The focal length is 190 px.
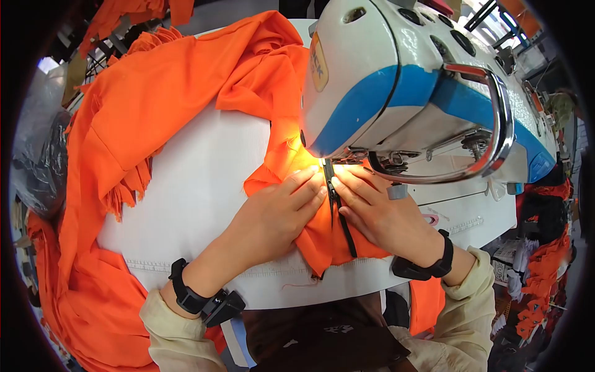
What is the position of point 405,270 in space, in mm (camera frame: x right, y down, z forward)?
(147, 108, 226)

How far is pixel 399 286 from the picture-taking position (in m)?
0.527

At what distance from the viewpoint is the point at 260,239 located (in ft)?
0.625

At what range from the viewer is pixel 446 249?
0.186 metres

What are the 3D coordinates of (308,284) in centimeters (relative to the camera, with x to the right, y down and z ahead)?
(1.0, 12.7, 24.9)

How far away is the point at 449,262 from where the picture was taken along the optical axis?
0.595ft

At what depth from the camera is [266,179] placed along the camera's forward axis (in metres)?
0.233

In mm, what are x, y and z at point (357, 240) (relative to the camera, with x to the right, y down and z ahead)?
(75, 63, 244)

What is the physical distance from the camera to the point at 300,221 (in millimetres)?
201

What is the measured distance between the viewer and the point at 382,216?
7.93 inches

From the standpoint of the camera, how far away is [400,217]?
194mm

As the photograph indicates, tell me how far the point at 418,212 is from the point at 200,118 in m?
0.340

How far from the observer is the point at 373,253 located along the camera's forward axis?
235 millimetres
